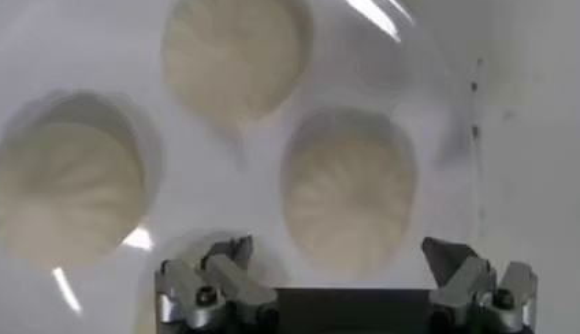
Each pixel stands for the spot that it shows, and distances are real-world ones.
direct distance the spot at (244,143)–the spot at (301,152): 3.5 cm
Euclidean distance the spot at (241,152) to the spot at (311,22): 8.7 cm
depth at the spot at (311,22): 26.0 cm
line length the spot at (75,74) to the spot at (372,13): 17.4 cm
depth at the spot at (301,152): 27.0 cm
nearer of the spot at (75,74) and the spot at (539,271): the spot at (75,74)
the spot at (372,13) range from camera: 26.3 cm
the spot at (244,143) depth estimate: 26.7 cm
